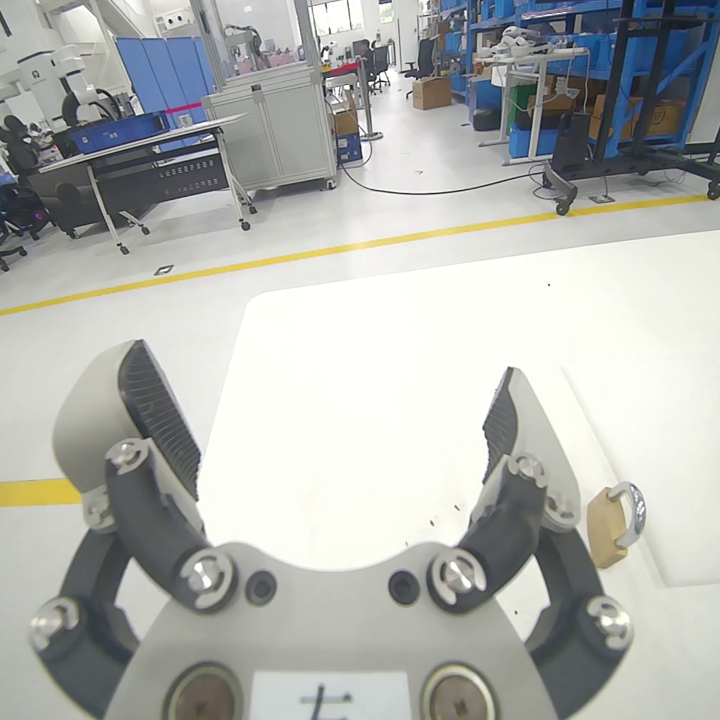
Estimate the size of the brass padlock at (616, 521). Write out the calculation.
Physical size ≈ 4.6 cm
Endpoints: (614, 486), (619, 560)
Size in the image = √((619 − 614)² + (560 − 486)²) = 74 px
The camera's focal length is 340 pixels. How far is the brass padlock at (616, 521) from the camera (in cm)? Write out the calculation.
Depth = focal length × physical size ÷ size in the image = 340 × 4.6 ÷ 74 = 21.1 cm
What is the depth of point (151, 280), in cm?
237.1
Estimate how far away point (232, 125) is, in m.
2.808
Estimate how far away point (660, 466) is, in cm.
25.6
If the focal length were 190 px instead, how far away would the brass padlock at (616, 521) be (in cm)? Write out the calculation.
Depth = focal length × physical size ÷ size in the image = 190 × 4.6 ÷ 74 = 11.8 cm
